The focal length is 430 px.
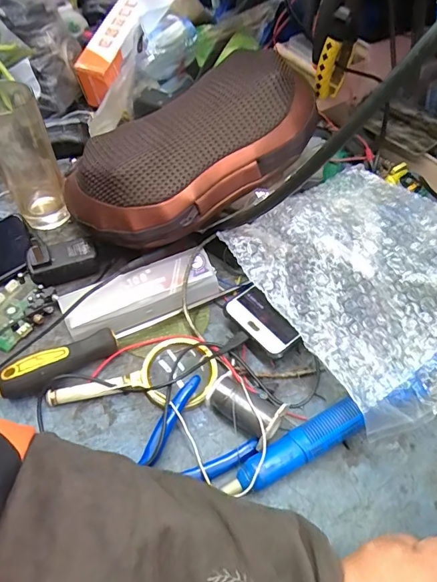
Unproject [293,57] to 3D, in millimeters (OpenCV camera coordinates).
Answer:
(102, -321, 587)

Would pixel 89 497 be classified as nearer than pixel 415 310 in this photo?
Yes

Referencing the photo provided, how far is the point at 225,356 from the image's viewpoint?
40.0 centimetres

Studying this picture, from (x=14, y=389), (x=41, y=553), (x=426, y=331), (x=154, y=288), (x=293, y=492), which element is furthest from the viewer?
(x=154, y=288)

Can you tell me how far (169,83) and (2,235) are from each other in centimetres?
32.6

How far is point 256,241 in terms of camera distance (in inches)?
17.13

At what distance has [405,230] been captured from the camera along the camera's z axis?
348 millimetres

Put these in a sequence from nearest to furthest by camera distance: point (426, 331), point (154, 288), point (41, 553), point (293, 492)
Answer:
point (41, 553) → point (426, 331) → point (293, 492) → point (154, 288)

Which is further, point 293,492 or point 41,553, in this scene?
point 293,492

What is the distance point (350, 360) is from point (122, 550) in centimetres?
20.5

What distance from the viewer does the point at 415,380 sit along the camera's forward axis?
36.2cm

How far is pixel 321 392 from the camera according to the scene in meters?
0.391

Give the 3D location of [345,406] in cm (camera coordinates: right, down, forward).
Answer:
(10.6, 9.7, 35.7)

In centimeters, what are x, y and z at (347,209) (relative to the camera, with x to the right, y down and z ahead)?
(11.8, -7.5, 39.1)

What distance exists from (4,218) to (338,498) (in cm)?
46.8

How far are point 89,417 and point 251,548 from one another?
0.193m

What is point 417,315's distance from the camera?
31.6cm

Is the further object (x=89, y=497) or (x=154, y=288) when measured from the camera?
(x=154, y=288)

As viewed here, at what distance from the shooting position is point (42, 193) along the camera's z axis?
1.722ft

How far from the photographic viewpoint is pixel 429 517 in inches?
13.02

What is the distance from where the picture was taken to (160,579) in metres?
0.236

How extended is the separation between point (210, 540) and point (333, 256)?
0.793 ft

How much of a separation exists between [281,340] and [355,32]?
0.323 meters
